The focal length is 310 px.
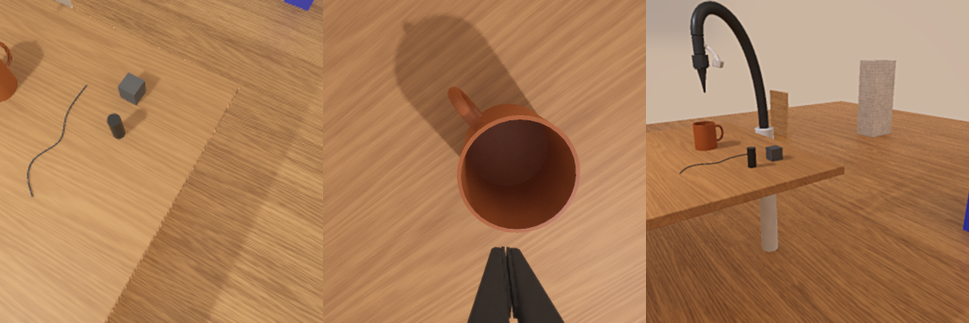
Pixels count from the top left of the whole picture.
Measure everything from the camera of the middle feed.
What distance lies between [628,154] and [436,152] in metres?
0.202

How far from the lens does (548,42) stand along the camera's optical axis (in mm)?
300

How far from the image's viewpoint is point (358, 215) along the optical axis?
1.130ft

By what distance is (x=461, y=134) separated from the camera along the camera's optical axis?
12.67 inches

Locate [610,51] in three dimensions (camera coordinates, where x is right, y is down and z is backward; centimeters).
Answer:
(12.2, -10.7, -30.2)

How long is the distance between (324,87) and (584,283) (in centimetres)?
35.9

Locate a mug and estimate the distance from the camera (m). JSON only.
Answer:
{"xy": [514, 166], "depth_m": 0.327}

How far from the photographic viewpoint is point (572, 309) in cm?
37.8

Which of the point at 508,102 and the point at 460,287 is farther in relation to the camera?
the point at 460,287

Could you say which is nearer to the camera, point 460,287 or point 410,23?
point 410,23

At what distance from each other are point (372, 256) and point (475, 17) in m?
0.283

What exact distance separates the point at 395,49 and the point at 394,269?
246 mm

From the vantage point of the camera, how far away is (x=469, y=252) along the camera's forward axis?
1.173 ft

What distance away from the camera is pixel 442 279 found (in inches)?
14.42

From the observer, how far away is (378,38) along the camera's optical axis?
0.297 m

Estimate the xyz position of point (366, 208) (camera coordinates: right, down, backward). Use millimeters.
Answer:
(-132, 52, -342)

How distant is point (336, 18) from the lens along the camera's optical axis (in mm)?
292
